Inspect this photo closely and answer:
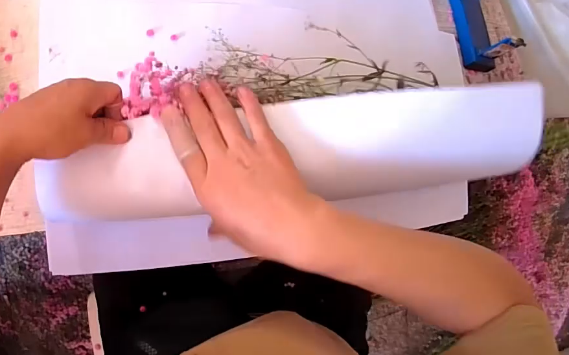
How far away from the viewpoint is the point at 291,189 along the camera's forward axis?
12.58 inches

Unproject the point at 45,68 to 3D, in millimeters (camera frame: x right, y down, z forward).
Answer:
(-295, -139, 423)

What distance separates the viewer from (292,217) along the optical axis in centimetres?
31.0

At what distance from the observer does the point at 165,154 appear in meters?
0.35

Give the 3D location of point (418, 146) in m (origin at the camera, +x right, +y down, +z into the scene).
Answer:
(0.128, -0.027, 0.360)

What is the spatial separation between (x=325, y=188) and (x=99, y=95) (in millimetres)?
216

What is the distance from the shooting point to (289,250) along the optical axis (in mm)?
320

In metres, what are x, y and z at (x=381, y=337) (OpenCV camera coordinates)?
(0.355, 0.535, 1.264)

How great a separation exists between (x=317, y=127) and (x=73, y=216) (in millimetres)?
243

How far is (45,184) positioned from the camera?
32.8 centimetres

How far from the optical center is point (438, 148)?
36.1cm

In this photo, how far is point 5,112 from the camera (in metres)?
0.25

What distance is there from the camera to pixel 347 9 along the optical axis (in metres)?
0.55

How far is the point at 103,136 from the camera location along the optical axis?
1.099 feet
